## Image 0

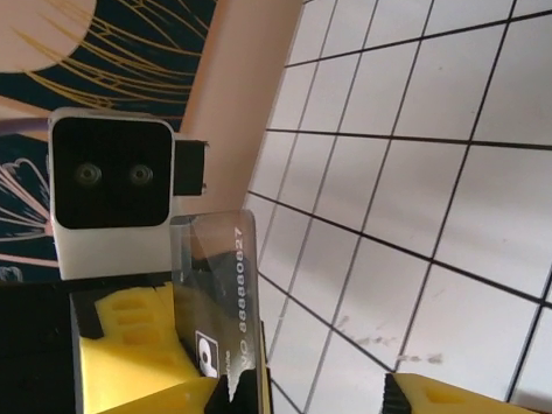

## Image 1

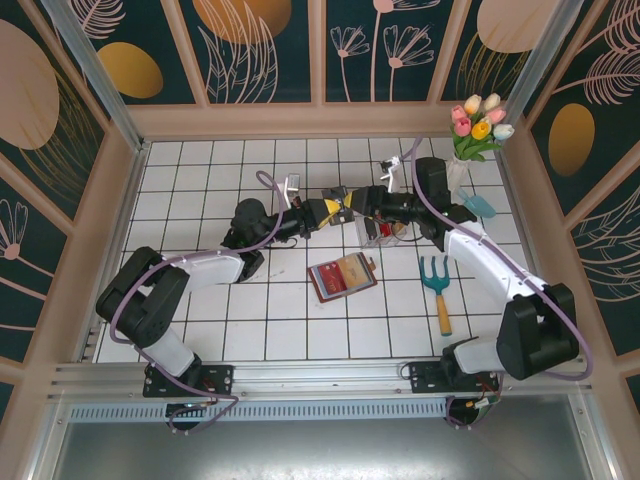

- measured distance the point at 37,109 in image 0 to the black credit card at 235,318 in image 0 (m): 0.676
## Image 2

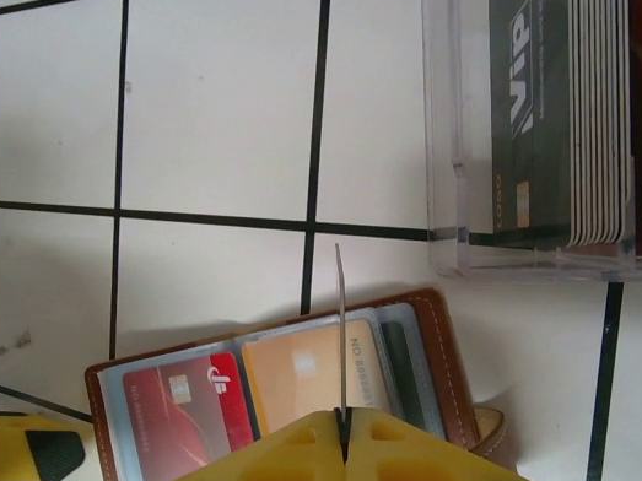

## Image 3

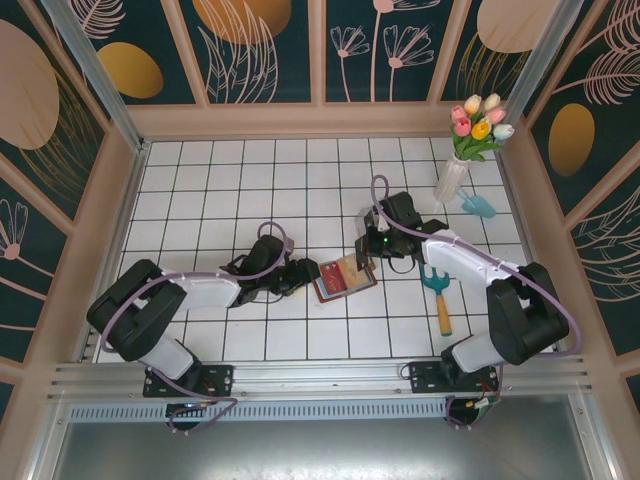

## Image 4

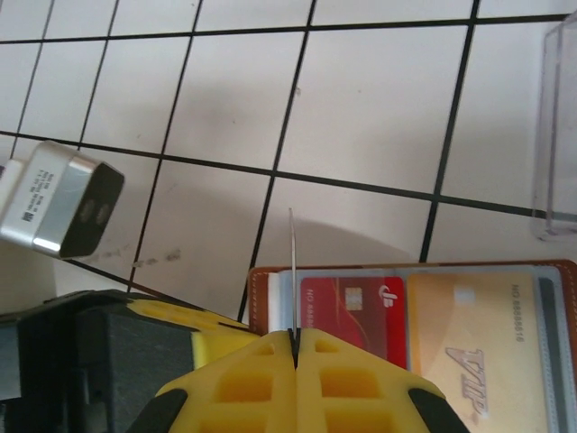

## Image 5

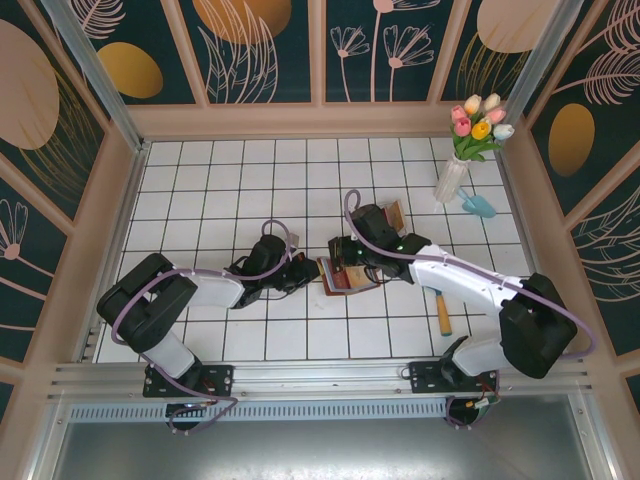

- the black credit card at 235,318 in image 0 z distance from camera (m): 0.093
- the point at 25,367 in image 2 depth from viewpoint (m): 0.254
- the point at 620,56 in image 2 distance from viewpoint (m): 0.087
